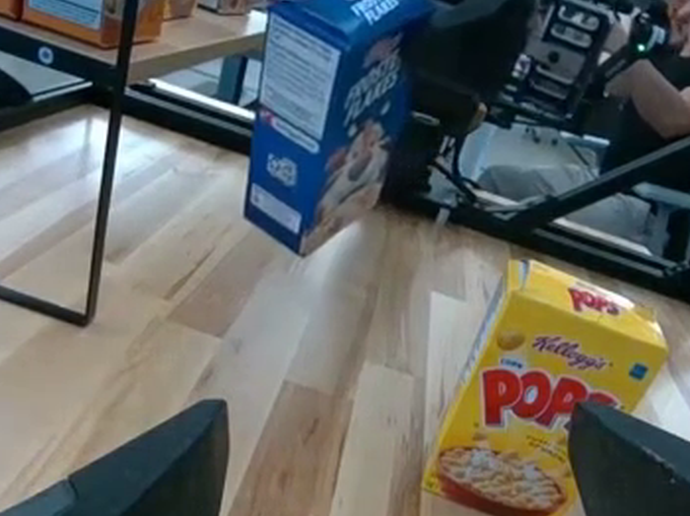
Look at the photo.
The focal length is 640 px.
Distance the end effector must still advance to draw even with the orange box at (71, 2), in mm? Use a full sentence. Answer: To be level with the orange box at (71, 2), the gripper must still advance 236 mm.
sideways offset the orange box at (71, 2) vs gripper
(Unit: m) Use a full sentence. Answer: Laterally, the orange box at (71, 2) lies away from the gripper tips by 0.142 m to the left.
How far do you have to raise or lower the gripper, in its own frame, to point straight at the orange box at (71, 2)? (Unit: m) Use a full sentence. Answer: The gripper's vertical error to the orange box at (71, 2), expressed in its own frame, is 0.095 m up.
